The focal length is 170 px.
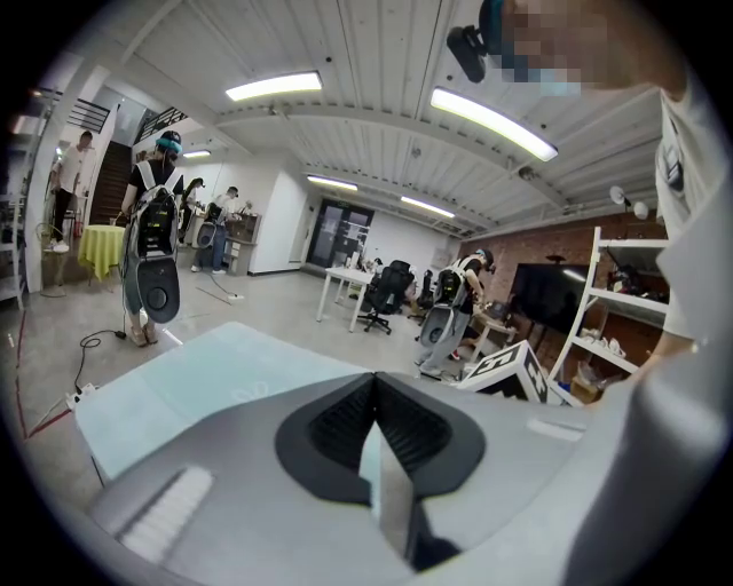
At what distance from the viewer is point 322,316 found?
2595 mm

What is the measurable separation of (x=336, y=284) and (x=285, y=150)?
359.4 centimetres

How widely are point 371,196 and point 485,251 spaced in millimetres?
3282

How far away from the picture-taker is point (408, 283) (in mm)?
2556

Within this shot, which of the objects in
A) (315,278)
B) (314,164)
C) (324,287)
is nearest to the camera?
(324,287)

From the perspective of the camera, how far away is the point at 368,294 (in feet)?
8.76

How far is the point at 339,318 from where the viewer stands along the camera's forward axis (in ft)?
9.02

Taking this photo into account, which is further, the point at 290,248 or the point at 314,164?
the point at 290,248

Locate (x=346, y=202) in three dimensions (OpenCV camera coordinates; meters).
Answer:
(-0.604, -2.385, 4.269)

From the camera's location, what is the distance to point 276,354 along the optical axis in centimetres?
51.8

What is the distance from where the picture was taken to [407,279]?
8.231ft

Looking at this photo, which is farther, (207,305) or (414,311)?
(414,311)

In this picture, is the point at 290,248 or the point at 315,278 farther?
the point at 315,278

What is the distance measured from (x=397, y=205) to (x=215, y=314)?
417.1 centimetres

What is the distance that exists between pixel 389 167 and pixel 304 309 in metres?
3.05

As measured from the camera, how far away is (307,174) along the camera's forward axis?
357.8cm

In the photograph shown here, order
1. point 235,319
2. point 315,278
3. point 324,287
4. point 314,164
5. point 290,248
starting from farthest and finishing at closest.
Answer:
point 315,278
point 290,248
point 314,164
point 324,287
point 235,319

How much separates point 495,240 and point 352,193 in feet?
12.05

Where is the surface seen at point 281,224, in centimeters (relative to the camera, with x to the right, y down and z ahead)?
(-209.4, -159.0, 370.5)

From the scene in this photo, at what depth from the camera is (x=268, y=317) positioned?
200.4 centimetres

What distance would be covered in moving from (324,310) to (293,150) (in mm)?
3428

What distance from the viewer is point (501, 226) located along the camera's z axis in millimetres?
3201

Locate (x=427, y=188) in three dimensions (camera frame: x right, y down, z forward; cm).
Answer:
(122.9, -217.3, 321.0)
